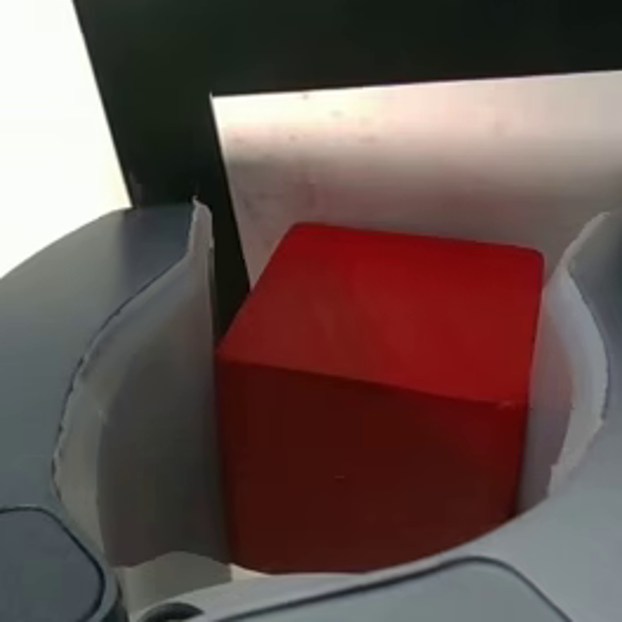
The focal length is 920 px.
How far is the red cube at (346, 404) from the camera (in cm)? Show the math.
Actual span ~ 3.9 cm
Edge pixels: (220, 390), (525, 424)
Span in pixels = sqrt((525 - 220)**2 + (424 - 390)**2) = 307 px
Distance from the camera = focal length * actual span / span in pixels = 920 * 3.9 / 307 = 11.7 cm
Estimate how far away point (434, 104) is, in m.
0.13
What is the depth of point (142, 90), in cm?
14.4
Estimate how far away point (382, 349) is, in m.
0.12
